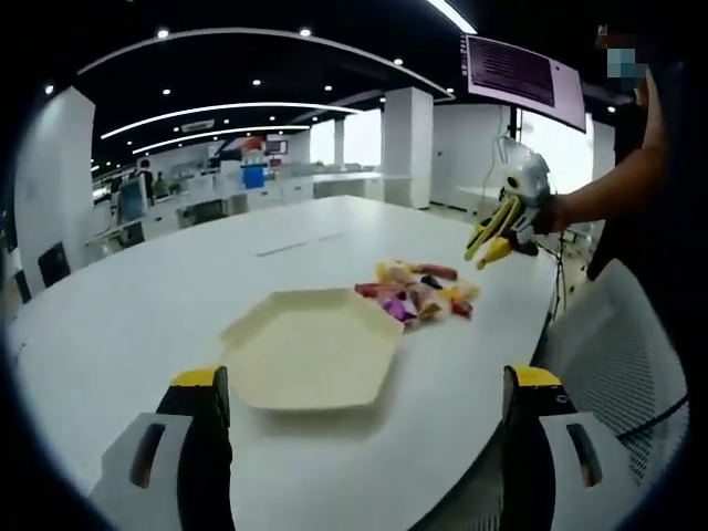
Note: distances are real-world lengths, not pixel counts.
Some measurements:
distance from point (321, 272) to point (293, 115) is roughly 708.6 centimetres
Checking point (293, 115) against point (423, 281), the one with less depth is point (423, 281).
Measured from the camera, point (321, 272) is 46.6 centimetres away.
